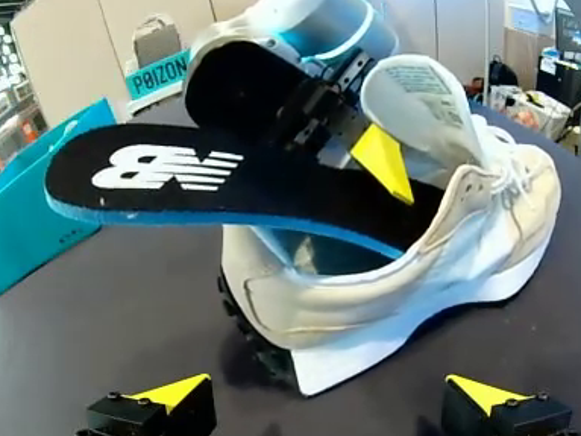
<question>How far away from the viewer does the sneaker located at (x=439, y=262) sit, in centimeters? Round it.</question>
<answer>roughly 15 cm</answer>
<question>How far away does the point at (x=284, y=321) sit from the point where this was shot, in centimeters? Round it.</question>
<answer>roughly 15 cm</answer>
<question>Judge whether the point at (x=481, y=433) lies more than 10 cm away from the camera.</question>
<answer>no</answer>
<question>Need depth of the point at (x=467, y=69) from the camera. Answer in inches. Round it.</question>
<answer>roughly 89 in</answer>
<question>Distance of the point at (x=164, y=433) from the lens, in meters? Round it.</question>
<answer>roughly 0.07 m</answer>
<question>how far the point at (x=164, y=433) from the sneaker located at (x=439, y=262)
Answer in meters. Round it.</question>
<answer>roughly 0.15 m</answer>
